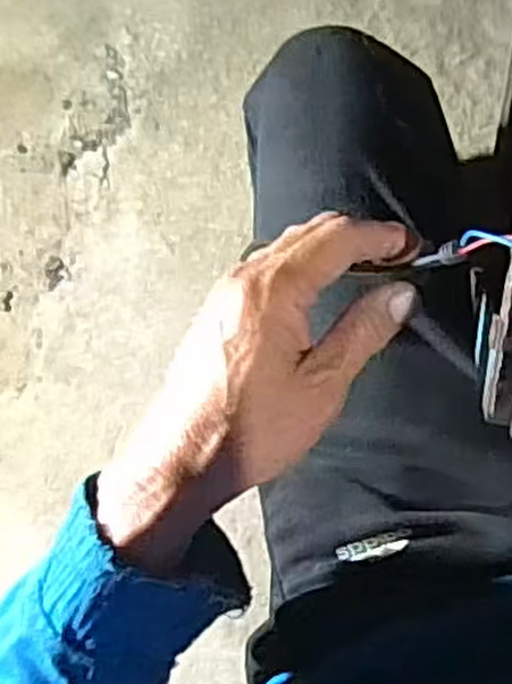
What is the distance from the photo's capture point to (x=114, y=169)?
3.714ft

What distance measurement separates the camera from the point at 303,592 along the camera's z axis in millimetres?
485

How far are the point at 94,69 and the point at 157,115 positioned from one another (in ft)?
0.340

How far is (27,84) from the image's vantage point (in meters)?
1.158

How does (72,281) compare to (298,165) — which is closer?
(298,165)

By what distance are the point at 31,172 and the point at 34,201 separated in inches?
1.52

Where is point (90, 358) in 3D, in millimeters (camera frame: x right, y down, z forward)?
(-215, 21, 1142)

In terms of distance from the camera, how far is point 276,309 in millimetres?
342

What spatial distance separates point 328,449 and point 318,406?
0.458 feet

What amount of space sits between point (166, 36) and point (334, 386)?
856 mm

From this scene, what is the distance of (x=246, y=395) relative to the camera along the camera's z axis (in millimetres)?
340

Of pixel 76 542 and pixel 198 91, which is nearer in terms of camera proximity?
pixel 76 542

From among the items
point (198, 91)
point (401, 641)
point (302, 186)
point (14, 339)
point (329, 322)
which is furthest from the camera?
point (14, 339)

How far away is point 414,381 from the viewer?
48.1 cm

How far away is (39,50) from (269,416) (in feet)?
3.115

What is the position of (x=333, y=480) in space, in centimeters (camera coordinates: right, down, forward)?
(4.5, 7.9, 48.5)

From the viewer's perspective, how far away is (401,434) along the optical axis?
0.480 metres

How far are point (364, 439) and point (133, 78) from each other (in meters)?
0.775

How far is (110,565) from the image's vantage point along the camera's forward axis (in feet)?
1.120

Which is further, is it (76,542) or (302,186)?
(302,186)

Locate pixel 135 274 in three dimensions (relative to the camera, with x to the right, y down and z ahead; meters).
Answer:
(-0.154, -0.088, 1.123)

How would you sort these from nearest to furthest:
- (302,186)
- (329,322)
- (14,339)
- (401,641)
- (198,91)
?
(329,322) < (401,641) < (302,186) < (198,91) < (14,339)

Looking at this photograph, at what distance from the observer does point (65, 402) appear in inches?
45.69
